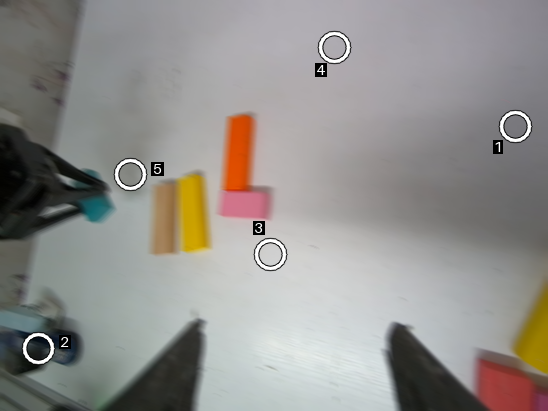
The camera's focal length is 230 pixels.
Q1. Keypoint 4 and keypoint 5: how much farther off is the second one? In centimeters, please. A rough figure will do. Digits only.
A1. 9

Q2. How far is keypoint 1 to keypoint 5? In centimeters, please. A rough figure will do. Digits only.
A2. 45

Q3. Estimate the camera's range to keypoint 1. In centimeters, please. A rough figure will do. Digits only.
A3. 19

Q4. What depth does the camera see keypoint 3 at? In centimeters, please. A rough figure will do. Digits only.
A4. 25

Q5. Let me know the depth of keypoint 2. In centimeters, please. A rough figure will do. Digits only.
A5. 33

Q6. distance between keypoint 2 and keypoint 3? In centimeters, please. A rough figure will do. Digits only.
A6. 34

